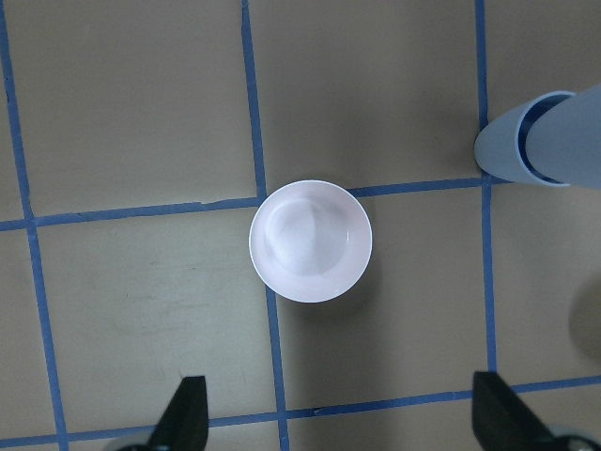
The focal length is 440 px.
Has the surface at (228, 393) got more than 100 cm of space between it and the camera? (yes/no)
No

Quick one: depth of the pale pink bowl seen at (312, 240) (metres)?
~0.464 m

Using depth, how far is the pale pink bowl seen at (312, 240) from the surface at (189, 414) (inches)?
~13.5 in

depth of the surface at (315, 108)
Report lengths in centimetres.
~45.3 cm

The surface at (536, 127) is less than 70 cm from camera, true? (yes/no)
Yes

